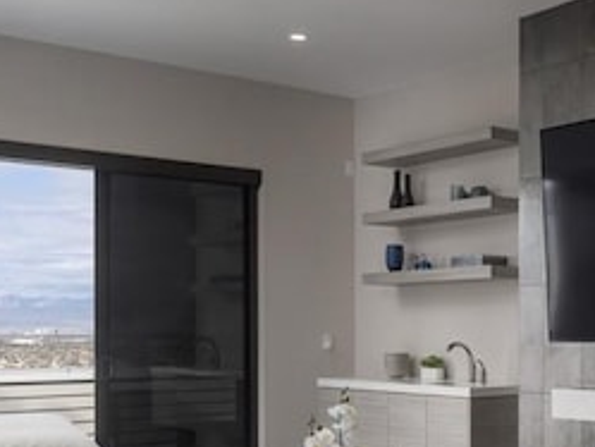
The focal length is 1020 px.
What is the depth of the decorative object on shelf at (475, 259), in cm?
638.7
